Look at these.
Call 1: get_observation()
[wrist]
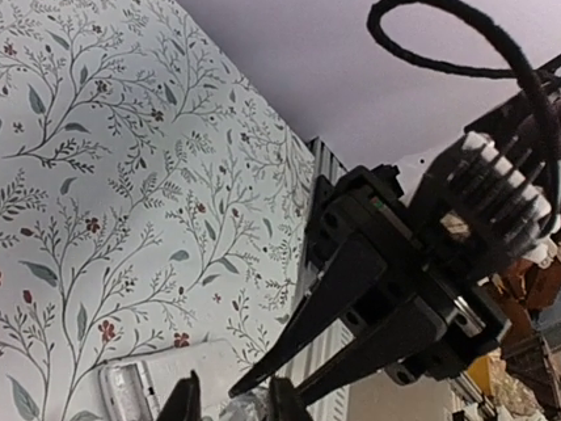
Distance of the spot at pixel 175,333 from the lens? 14.2 inches
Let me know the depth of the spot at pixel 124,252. 14.1 inches
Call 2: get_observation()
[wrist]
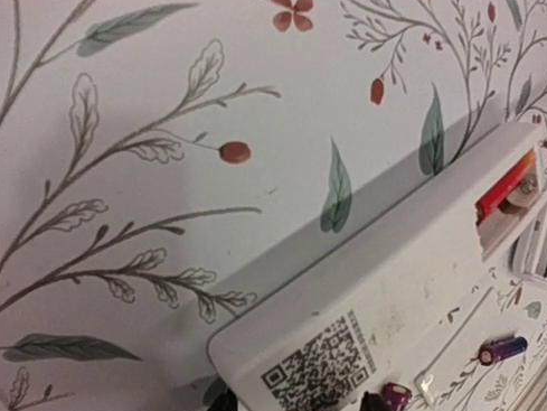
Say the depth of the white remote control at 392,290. 3.7 inches
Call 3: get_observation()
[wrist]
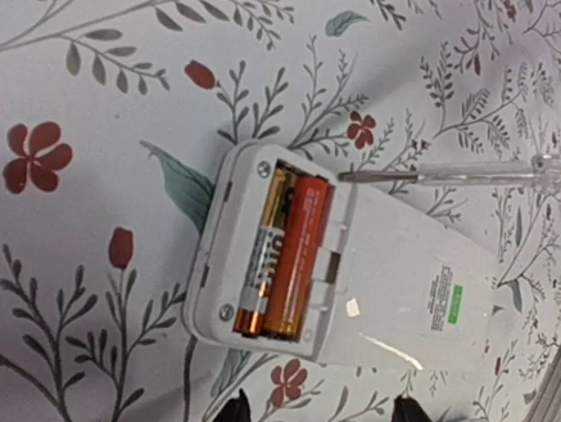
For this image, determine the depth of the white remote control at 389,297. 5.2 inches
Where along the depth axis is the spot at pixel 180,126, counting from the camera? 4.3 inches
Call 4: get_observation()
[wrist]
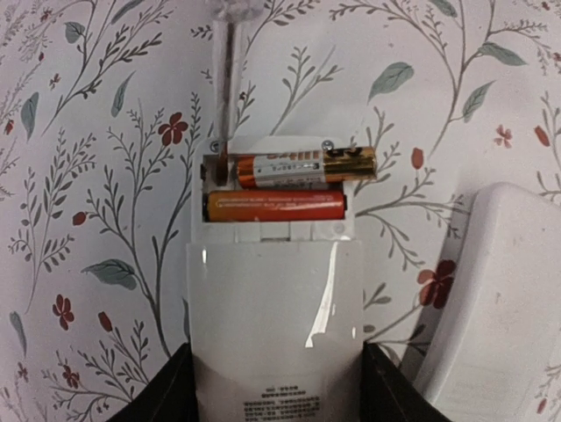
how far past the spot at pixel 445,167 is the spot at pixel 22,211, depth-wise 0.9 inches
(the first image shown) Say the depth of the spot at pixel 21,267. 10.7 inches
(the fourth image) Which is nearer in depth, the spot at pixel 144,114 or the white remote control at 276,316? the white remote control at 276,316
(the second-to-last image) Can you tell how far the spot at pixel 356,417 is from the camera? 5.8 inches
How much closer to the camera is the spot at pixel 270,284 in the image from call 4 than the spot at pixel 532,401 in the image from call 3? 6.9 inches
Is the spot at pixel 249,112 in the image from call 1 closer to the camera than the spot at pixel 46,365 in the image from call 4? no
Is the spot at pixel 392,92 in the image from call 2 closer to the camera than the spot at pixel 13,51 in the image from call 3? no
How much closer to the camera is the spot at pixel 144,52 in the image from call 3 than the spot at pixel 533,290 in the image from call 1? 161.8 inches
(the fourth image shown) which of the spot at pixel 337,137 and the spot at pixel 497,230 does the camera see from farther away the spot at pixel 337,137
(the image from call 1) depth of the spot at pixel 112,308 12.6 inches
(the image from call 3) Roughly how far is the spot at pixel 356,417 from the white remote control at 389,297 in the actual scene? 2.1 inches
